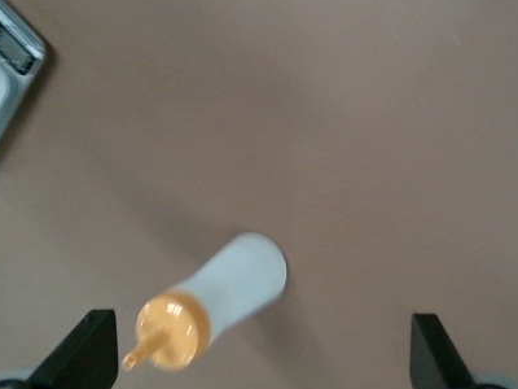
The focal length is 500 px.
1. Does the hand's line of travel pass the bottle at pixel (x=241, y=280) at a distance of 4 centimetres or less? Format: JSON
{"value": false}
